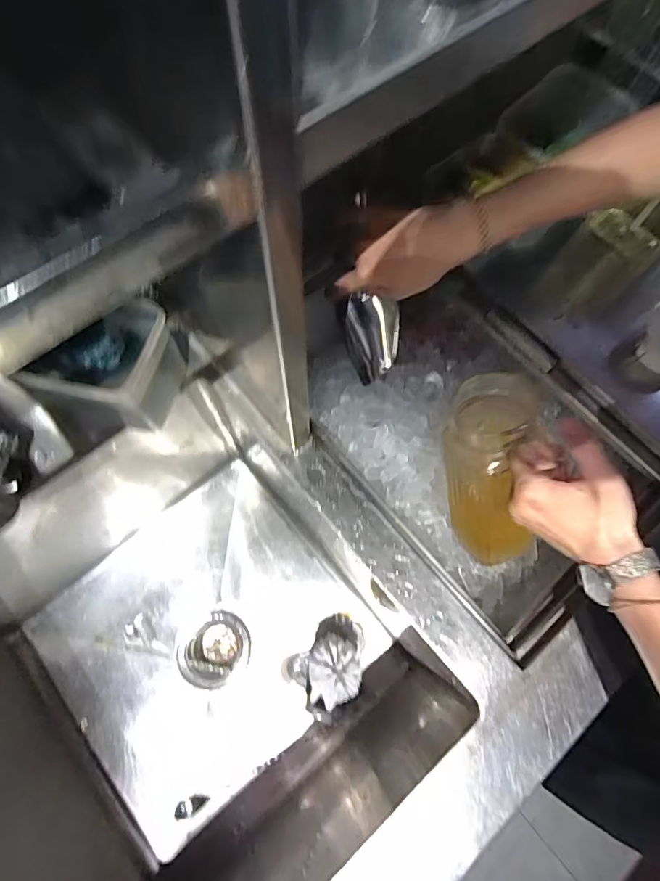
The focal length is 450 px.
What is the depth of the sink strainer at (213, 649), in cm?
72.1
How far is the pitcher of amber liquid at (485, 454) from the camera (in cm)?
48.3
